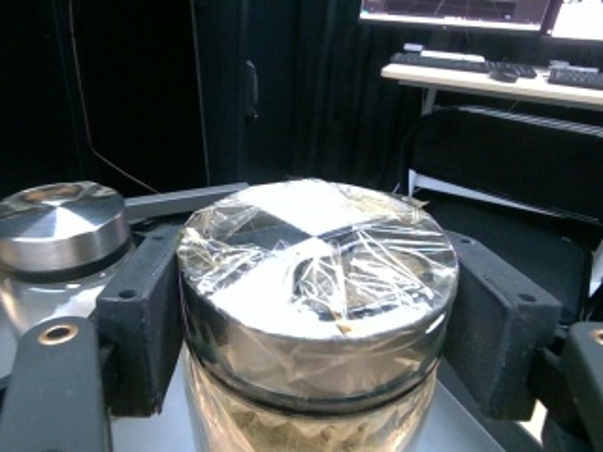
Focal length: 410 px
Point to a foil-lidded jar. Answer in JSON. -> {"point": [315, 283]}
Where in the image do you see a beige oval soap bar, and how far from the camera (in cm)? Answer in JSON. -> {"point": null, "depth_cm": null}
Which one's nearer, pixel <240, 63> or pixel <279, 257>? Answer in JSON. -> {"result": "pixel <279, 257>"}
